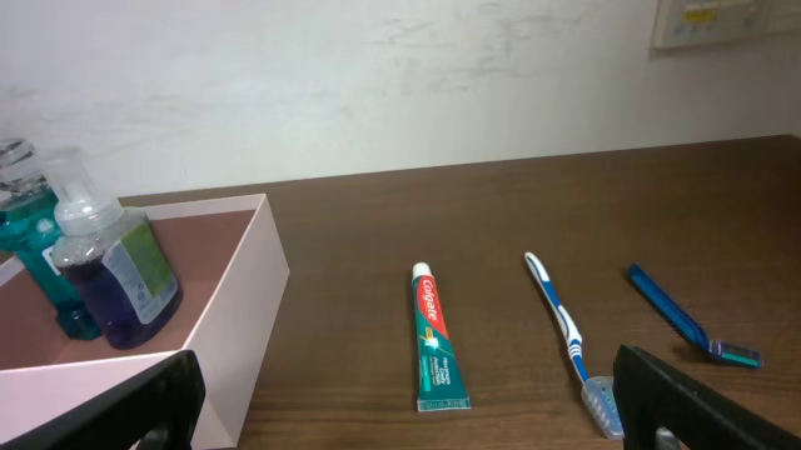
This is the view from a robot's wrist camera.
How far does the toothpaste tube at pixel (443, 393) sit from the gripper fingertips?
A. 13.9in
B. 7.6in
B.
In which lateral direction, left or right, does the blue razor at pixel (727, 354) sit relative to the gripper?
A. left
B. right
B.
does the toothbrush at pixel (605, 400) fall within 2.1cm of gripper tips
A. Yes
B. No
B.
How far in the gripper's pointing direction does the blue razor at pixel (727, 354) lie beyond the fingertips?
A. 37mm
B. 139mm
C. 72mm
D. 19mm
B.
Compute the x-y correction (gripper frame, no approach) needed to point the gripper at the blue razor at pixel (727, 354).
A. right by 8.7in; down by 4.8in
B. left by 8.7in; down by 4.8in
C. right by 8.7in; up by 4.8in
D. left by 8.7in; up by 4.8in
A.
